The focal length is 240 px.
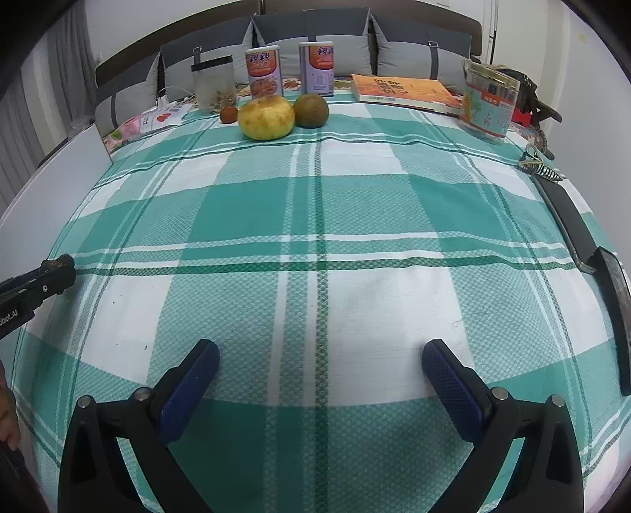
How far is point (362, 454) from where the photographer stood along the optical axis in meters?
0.083

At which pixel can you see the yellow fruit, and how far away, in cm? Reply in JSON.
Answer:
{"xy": [266, 117], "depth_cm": 22.4}

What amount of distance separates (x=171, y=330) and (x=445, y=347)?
144mm

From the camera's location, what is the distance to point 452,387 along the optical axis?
7.6 cm

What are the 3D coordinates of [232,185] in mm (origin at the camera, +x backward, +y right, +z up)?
(-199, -78, 77)

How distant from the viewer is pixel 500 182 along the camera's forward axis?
0.199m

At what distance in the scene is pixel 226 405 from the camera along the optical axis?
0.097m

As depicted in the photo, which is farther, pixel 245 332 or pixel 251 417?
pixel 245 332

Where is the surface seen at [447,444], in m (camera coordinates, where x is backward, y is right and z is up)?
(-0.080, 0.060, -0.081)

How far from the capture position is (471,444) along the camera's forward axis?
0.077 metres

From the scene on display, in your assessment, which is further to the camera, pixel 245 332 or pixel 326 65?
pixel 326 65

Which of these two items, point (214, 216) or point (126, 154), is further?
point (126, 154)

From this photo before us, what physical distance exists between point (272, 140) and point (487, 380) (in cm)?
30.0

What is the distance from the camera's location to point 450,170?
8.10 inches

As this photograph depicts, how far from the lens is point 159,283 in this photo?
140 millimetres

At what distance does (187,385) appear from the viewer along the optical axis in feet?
0.245

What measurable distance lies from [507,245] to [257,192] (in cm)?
20.8

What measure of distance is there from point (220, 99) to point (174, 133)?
11.8 cm
